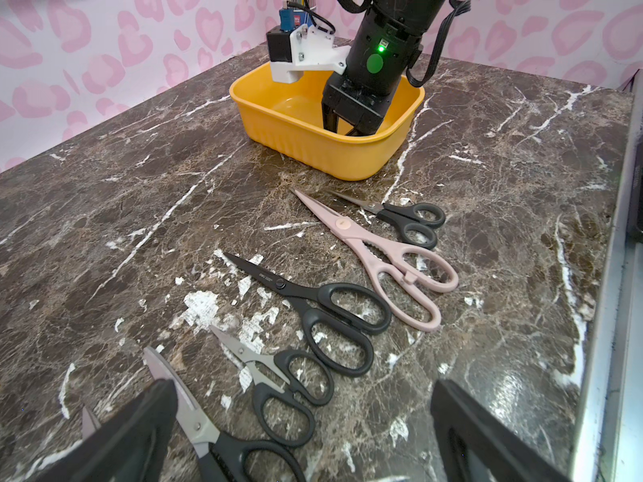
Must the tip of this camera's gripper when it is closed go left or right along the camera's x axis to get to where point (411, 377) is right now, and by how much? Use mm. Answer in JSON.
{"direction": "right", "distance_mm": 74}

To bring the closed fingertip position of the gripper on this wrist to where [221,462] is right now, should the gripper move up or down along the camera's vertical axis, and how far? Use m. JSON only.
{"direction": "down", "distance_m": 0.087}

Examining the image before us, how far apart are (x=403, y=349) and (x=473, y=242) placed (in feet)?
0.445

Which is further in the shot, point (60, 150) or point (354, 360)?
point (60, 150)

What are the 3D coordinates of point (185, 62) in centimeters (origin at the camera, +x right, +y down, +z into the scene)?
(-30.1, -36.7, 57.1)

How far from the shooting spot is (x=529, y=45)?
0.560m

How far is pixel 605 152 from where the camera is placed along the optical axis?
367mm

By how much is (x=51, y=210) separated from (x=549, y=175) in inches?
24.66

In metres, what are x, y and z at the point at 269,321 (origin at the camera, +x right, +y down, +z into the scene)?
(-0.047, 0.067, 0.236)

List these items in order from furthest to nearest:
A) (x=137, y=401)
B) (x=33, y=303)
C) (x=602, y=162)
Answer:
(x=602, y=162) > (x=33, y=303) > (x=137, y=401)

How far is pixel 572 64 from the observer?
1.784 feet

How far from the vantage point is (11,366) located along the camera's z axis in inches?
8.37

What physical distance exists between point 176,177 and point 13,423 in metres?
0.275

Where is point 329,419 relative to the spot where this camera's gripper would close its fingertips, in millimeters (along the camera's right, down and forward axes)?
(12, 69, 99)

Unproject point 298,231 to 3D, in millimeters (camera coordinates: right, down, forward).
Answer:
(-27, -10, 298)

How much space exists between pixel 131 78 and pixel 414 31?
0.542 meters

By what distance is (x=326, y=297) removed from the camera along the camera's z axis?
0.241 metres

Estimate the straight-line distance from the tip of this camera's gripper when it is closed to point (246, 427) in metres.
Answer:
0.130

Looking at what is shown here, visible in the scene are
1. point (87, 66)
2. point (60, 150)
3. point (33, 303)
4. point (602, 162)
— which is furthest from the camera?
point (87, 66)

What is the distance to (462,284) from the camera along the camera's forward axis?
25.8 cm

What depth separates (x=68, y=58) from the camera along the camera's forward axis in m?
0.417

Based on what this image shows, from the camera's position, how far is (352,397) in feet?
0.663

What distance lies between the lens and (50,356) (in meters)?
0.218

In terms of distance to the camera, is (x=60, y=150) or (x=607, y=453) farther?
(x=60, y=150)

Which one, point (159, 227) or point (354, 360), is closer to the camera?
point (354, 360)

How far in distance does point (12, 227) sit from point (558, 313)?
59.4cm

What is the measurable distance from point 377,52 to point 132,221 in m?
0.319
